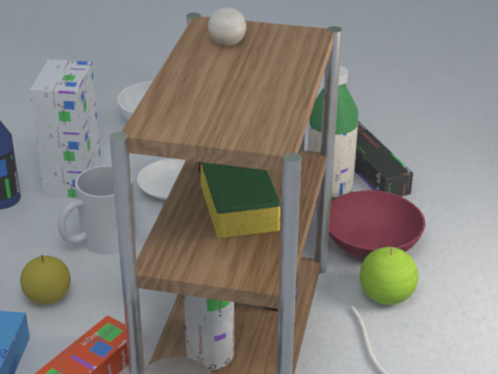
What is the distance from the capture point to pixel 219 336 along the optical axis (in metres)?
1.07

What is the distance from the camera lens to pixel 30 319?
119.2 centimetres

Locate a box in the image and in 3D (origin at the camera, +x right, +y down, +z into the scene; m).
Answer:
(65, 124), at (-0.246, -0.084, 1.336)

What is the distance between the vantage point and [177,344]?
1136 millimetres

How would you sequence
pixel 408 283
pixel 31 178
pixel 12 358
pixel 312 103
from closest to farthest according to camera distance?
pixel 312 103 < pixel 12 358 < pixel 408 283 < pixel 31 178

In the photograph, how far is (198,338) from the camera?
1.07m

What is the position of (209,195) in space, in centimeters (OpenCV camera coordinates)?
(-4.2, 0.9, 105.5)

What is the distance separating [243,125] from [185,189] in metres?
0.21

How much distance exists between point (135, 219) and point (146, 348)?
257 mm

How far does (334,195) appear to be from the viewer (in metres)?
1.38

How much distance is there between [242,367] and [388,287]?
20.5cm

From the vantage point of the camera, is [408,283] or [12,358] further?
[408,283]

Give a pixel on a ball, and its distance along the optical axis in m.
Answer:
(226, 26), 1.024 m

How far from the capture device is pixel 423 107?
63.92 inches

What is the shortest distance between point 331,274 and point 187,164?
25.1 cm

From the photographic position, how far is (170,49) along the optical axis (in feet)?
5.88

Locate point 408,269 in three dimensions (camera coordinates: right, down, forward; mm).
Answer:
(191, 98, 1187)

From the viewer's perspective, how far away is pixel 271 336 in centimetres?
114.7
